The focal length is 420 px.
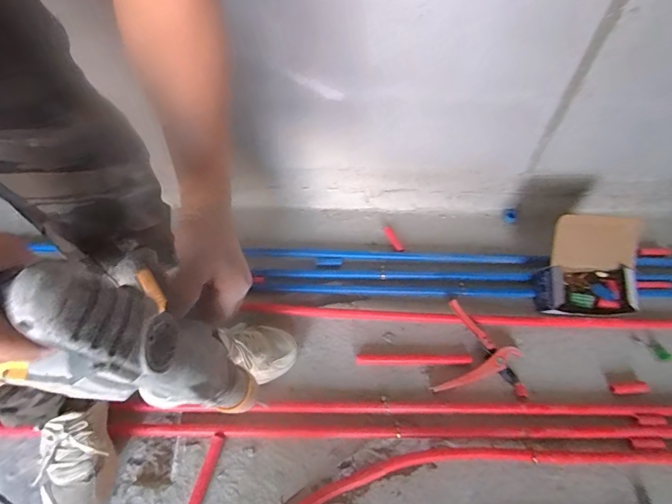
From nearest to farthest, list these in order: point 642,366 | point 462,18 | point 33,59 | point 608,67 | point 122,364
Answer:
point 122,364 < point 33,59 < point 462,18 < point 608,67 < point 642,366

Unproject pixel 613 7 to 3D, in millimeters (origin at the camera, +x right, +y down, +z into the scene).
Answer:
(469, -412, 716)

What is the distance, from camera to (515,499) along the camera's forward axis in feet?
2.495

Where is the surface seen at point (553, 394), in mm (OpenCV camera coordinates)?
(443, 290, 866)

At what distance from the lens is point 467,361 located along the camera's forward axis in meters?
0.888

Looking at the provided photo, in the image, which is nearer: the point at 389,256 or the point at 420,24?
the point at 420,24

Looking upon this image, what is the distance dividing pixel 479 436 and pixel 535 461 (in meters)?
0.103

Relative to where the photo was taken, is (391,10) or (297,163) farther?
(297,163)

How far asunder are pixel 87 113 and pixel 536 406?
2.951 feet

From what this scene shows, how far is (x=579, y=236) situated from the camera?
968 millimetres

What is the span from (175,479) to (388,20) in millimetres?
898

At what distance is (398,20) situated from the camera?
0.734 metres

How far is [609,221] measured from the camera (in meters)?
0.952

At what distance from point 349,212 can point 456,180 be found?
29.2 centimetres

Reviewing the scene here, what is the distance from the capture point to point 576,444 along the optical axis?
2.627 feet

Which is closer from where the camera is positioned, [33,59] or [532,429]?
[33,59]

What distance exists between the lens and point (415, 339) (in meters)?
0.918

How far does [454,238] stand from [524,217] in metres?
0.190

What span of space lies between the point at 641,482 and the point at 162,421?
36.03 inches

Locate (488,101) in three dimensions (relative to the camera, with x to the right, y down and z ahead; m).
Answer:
(0.284, -0.280, 0.787)

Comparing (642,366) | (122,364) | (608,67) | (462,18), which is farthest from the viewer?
(642,366)

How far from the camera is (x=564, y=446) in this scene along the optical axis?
2.618ft

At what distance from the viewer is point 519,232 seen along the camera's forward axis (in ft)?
3.735
